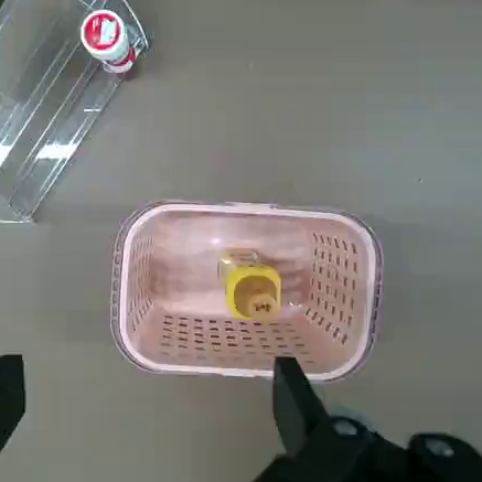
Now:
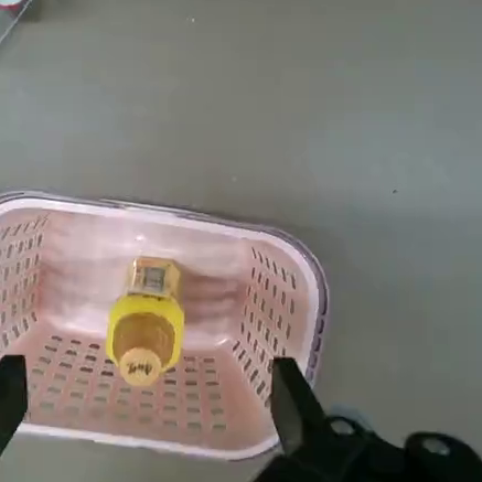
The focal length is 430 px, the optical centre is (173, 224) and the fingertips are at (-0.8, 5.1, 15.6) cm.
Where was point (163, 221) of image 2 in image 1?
[260, 211]
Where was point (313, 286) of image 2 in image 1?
[371, 248]
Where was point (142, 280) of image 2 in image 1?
[239, 260]
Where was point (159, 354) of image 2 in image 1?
[273, 298]
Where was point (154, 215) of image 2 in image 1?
[255, 208]
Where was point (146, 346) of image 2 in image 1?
[263, 293]
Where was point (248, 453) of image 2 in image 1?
[338, 373]
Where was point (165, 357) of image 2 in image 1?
[276, 301]
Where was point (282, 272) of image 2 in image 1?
[344, 244]
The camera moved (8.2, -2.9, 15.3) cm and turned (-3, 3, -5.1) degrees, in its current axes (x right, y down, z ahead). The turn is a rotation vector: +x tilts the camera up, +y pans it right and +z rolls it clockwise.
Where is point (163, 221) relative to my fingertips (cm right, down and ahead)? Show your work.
Same point in image 1: (260, 211)
Lens distortion: small
Without the rotation = (260, 211) rotated by (3, -3, 5.1) degrees = (239, 195)
Disparity in x = 239 - 163 = 76 px
Pixels from centre = 239 - 173 = 66 px
Depth = (focal length · move right - pixels from centre · move ahead) / disparity = (430 · 8.2 - 66 · 15.3) / 76 = (3526 - 1009.8) / 76 = 2516.2 / 76 = 33.1 cm
Right of the camera = (x - centre x) · depth / focal length = (163 - 173) · 33.1 / 430 = -0.8 cm
Down from the camera = (y - centre y) · depth / focal length = (221 - 224) · 33.1 / 430 = -0.2 cm
From the fingertips = (right, down, depth) - fingertips = (-0.8, -0.2, 33.1) - (-0.8, 5.1, 15.6) = (0.0, -5.3, 17.5) cm
Would closing now pinch that exact spot? no
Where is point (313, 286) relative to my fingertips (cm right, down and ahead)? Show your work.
Same point in image 1: (371, 248)
Lens distortion: small
Without the rotation = (371, 248) rotated by (3, -3, 5.1) degrees = (342, 241)
Disparity in y = 241 - 286 = -45 px
Pixels from centre = 241 - 224 = 17 px
Depth = (focal length · move down - pixels from centre · move ahead) / disparity = (430 · (-2.9) - 17 · 15.3) / (-45) = (-1247 - 260.1) / (-45) = -1507.1 / (-45) = 33.5 cm
Right of the camera = (x - centre x) · depth / focal length = (313 - 173) · 33.5 / 430 = 10.9 cm
Down from the camera = (y - centre y) · depth / focal length = (286 - 224) · 33.5 / 430 = 4.8 cm
From the fingertips = (right, down, depth) - fingertips = (10.9, 4.8, 33.5) - (-0.8, 5.1, 15.6) = (11.7, -0.3, 17.9) cm
Would closing now pinch that exact spot? no
